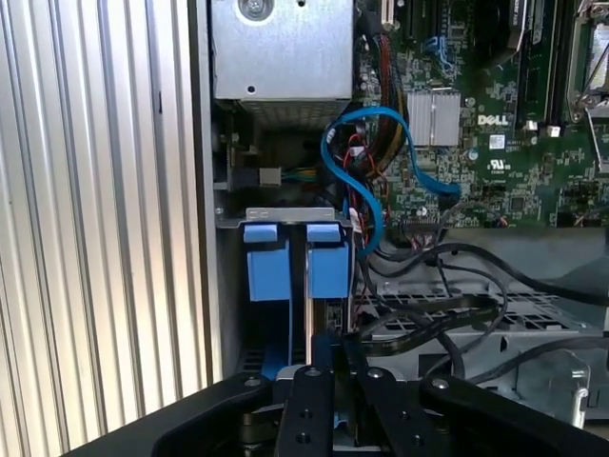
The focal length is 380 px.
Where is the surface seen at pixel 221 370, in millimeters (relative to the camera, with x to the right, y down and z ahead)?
(-42, 70, 191)

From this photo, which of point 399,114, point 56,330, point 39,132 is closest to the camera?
point 399,114

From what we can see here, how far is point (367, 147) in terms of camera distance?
0.891 ft

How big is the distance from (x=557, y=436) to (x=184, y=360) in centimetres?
34.3

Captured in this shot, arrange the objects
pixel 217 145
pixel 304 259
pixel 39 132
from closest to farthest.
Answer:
pixel 217 145, pixel 304 259, pixel 39 132

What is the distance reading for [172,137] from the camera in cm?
33.3

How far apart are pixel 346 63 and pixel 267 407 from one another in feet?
0.47

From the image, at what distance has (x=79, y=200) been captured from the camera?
0.33 meters

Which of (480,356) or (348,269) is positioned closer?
(348,269)

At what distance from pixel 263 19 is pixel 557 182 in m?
0.29

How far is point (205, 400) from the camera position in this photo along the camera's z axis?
0.10 metres

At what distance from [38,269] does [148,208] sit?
0.12 meters

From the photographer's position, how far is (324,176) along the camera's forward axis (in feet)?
0.89

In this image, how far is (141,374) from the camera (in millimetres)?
364

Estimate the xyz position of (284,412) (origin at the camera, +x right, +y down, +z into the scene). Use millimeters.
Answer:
(-4, 42, 87)

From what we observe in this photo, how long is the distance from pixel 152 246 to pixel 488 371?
294mm

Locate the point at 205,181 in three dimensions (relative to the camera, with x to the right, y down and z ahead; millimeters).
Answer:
(-45, -24, 172)

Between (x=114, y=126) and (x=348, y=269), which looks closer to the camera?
(x=348, y=269)

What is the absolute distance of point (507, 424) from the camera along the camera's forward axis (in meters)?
0.08

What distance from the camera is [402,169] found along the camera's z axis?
1.045ft

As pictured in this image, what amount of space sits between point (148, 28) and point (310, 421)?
0.34m

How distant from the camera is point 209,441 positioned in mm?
93

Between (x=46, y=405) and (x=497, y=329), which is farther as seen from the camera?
(x=46, y=405)
